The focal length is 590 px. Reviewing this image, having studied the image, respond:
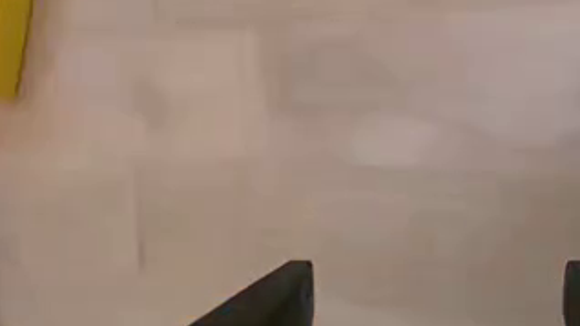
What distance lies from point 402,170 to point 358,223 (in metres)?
0.024

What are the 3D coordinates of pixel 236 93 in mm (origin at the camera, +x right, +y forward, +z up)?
(-18, 218, 25)

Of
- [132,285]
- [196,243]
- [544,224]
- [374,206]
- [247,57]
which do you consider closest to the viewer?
[544,224]

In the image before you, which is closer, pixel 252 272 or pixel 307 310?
pixel 307 310

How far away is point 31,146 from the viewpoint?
289 millimetres

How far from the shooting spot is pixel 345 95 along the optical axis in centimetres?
19.2

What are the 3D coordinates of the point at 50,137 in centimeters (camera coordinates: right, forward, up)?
(-10.4, 28.0, 1.1)

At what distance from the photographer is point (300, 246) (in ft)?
0.683

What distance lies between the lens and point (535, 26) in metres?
0.156

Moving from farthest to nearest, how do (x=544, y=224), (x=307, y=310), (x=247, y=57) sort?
(x=247, y=57)
(x=544, y=224)
(x=307, y=310)

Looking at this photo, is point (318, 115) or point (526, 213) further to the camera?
point (318, 115)

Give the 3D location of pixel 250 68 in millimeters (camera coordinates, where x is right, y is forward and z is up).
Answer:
(-13, 213, 33)

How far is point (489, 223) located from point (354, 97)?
0.059m

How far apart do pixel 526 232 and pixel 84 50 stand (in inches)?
7.60

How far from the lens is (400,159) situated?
0.601 ft

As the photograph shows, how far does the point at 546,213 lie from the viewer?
0.158m

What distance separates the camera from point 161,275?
24.9cm

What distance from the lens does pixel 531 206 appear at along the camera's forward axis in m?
0.161

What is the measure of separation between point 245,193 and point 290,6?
2.69 inches

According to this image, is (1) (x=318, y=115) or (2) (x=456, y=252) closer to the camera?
(2) (x=456, y=252)

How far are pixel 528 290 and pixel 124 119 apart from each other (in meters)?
0.170

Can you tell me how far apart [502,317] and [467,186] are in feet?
0.133

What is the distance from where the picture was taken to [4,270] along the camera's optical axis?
0.312 metres
